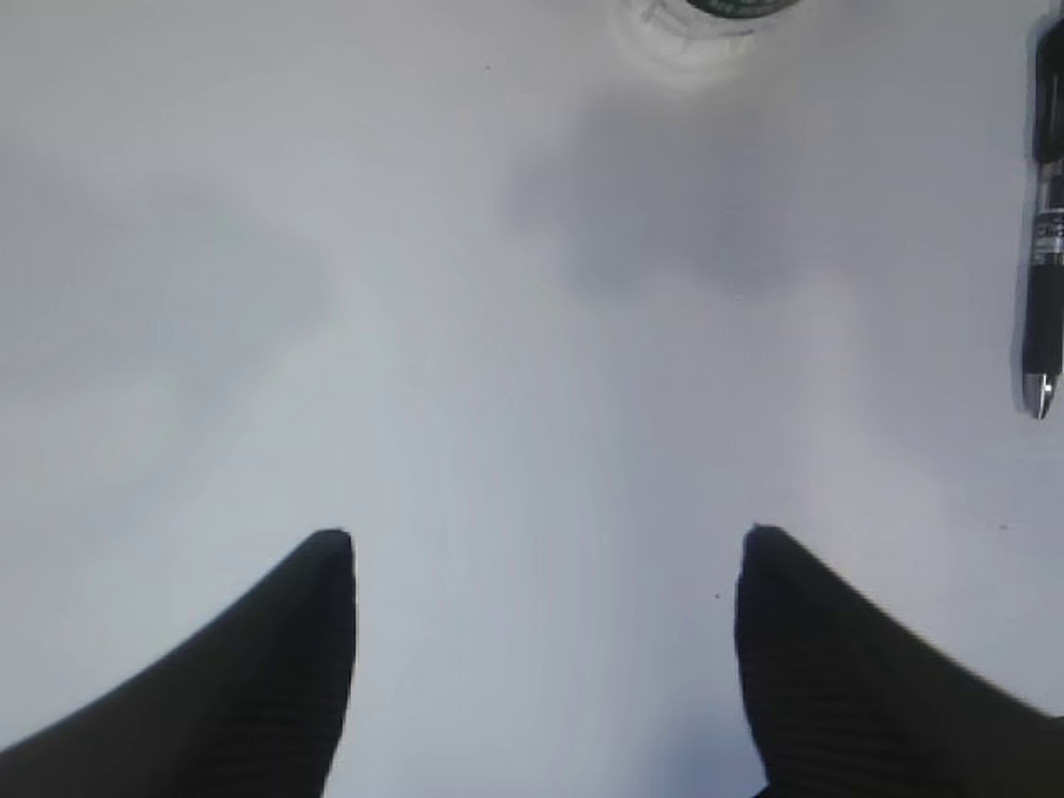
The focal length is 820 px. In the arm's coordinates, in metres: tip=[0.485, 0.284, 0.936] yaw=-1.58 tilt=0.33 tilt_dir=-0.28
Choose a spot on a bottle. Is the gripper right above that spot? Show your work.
Bottle: at (689, 37)
Going straight down, the gripper lands at: (500, 438)
Error right in the image ≈ 0.063 m
Error up in the image ≈ 0.136 m
Image right, in the arm's axes = (cos(yaw), sin(yaw)) = (cos(-1.58), sin(-1.58)) = (-0.009, -1.000)
Image up, in the arm's axes = (-sin(yaw), cos(yaw)) = (1.000, -0.009)
Move = error right · image right + error up · image up = 0.063 · (-0.009, -1.000) + 0.136 · (1.000, -0.009) = (0.135, -0.064) m
New position = tip + move = (0.485, 0.284) + (0.135, -0.064) = (0.620, 0.220) m
Distance to move = √(0.135² + (-0.064)²) = 0.149 m
Lined up (within 0.02 m)? 0.149 ≥ 0.02, so no
